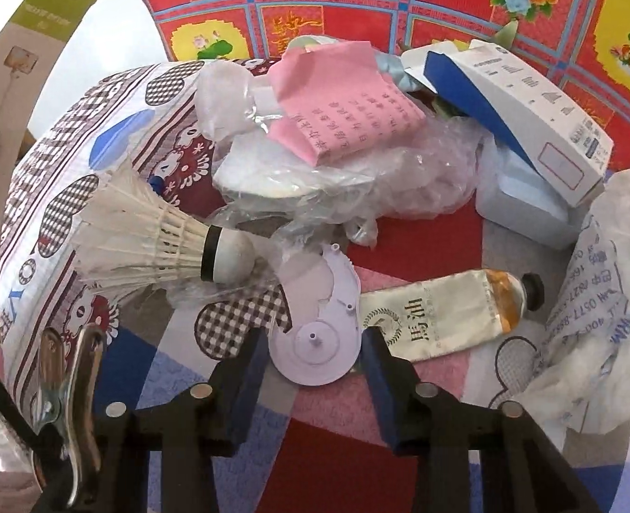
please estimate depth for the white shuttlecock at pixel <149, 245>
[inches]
~5 inches
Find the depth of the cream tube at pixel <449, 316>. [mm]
~128 millimetres
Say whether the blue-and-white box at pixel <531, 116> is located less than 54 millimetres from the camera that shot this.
no
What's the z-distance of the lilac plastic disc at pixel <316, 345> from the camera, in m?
~0.13 metres
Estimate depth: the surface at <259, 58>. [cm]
~27 centimetres
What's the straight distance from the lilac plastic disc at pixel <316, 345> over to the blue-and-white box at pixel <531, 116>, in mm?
~167 millimetres
